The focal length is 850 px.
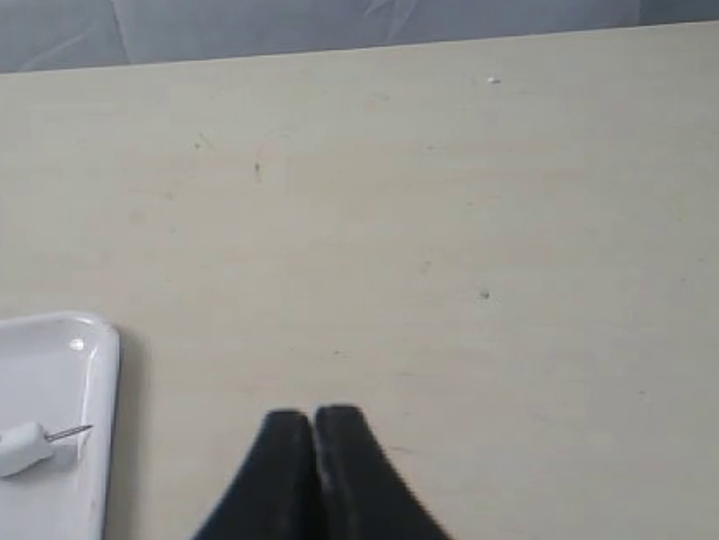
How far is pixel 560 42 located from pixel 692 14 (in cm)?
20.2

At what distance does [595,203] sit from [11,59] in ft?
2.126

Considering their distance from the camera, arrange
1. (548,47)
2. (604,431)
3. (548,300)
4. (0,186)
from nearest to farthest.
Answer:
(604,431)
(548,300)
(0,186)
(548,47)

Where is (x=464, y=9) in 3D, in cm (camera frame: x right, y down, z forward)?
(9.8, -24.6, 80.7)

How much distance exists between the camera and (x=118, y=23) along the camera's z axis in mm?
832

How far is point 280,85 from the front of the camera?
2.120ft

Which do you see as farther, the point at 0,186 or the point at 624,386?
the point at 0,186

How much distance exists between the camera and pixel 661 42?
661 millimetres

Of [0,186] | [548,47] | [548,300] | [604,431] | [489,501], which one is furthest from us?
[548,47]

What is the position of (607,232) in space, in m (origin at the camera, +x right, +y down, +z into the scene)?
(0.131, -0.020, 0.464)

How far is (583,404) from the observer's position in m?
0.365

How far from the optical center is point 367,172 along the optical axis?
1.745 ft

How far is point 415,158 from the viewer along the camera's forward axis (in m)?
0.542

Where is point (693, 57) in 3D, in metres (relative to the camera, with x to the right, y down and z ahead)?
(0.241, -0.154, 0.634)

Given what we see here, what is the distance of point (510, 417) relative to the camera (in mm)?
360

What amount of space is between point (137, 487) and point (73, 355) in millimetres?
94

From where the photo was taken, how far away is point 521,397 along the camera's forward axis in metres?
0.369

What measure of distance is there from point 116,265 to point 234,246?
0.216 feet

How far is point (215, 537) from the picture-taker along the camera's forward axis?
8.3cm

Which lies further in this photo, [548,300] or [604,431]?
[548,300]

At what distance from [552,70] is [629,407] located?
341 millimetres

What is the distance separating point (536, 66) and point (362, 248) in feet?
0.852

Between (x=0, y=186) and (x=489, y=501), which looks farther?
(x=0, y=186)
